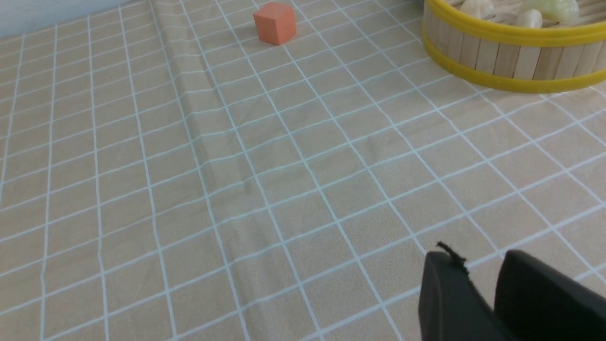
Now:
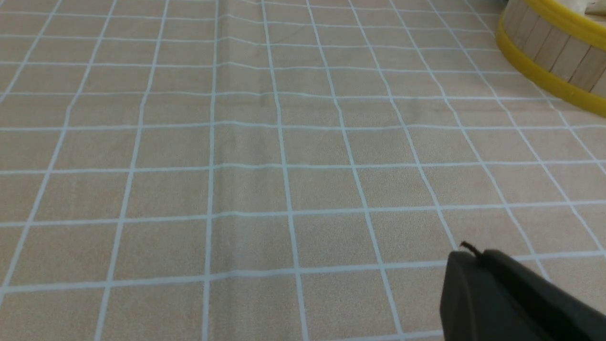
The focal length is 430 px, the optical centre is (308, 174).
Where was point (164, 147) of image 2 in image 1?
[184, 261]
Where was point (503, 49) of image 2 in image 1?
[432, 56]
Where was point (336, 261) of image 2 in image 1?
[346, 313]
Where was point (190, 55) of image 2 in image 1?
[175, 165]
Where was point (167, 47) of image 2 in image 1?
[154, 163]
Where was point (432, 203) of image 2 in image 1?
[407, 232]
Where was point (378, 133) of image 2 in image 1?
[348, 182]
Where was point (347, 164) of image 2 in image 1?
[332, 221]
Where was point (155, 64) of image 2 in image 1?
[150, 185]
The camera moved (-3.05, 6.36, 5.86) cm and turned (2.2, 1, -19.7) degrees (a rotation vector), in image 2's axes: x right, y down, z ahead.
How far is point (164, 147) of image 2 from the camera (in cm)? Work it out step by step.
Same point in image 1: (184, 261)
Lens distortion: small
With the camera's turn undone = (184, 261) rotated by (-2.2, -1, 19.7) degrees = (150, 230)
Parallax in y = 230 - 147 = 83 px
Pixels from centre = 230 - 174 = 56 px
Depth = (focal length * move down - pixels from centre * move ahead) / parallax = (430 * 6.36 - 56 * 5.86) / 83 = (2734.8 - 328.16) / 83 = 2406.64 / 83 = 29.0 cm
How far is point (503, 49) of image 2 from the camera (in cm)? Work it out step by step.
Same point in image 1: (432, 56)
Lens distortion: small
With the camera's turn undone = (432, 56) rotated by (-2.2, -1, 19.7) degrees = (452, 120)
Parallax in y = 120 - 49 = 71 px
Pixels from centre = 120 - 174 = -54 px
Depth = (focal length * move down - pixels from centre * move ahead) / parallax = (430 * 6.36 - (-54) * 5.86) / 71 = (2734.8 - (-316.44)) / 71 = 3051.24 / 71 = 43.0 cm
